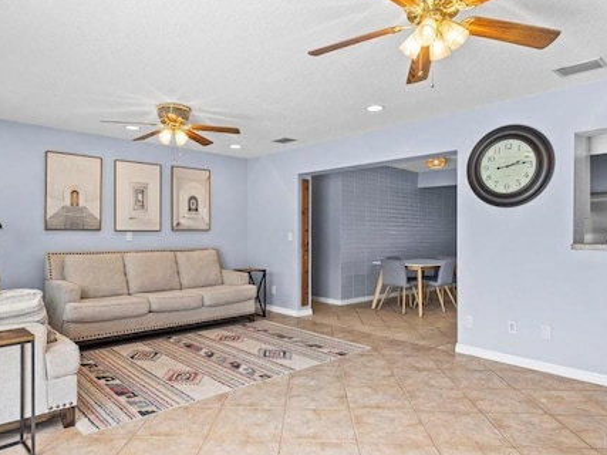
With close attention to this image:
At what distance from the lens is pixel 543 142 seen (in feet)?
12.0

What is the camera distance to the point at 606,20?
2.45 m

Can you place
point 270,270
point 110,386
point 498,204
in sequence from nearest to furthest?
point 110,386
point 498,204
point 270,270

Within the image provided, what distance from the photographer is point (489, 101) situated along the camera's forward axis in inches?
153

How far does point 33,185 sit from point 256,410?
3.66 m

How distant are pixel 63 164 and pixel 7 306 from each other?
288cm

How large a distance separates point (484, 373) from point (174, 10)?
11.2 feet

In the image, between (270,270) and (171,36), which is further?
(270,270)

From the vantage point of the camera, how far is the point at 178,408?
278 centimetres

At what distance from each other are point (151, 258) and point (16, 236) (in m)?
1.43

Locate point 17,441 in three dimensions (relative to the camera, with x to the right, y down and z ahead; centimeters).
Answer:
(-156, 117, 230)

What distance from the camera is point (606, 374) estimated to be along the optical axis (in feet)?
10.9

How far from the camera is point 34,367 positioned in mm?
2316

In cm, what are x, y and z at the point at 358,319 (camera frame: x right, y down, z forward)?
(74, 123, 578)

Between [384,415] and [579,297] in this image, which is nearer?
[384,415]

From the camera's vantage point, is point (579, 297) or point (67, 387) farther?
point (579, 297)

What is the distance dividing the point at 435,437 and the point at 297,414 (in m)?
0.83

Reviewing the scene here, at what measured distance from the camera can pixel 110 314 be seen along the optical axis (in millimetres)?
4228

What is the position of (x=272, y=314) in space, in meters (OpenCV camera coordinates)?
(-0.44, 1.23, 6.03)

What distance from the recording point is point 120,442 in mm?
2325

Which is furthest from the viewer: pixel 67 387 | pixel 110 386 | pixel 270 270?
pixel 270 270

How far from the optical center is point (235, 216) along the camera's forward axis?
258 inches

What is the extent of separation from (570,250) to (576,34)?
5.48 feet
